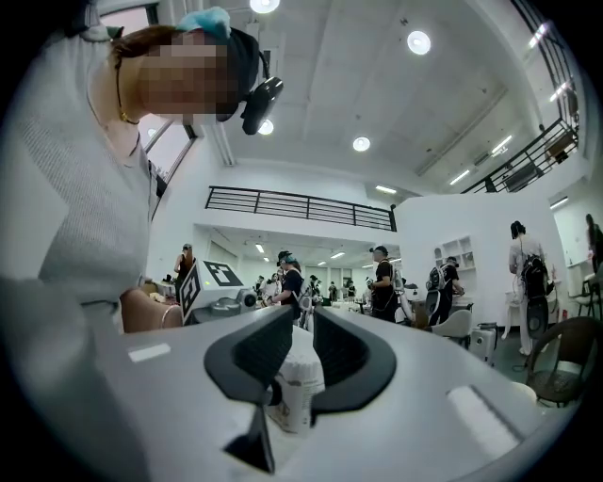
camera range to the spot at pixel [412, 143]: 4.00 metres.
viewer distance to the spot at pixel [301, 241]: 4.45 metres.
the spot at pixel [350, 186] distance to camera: 4.86 metres.
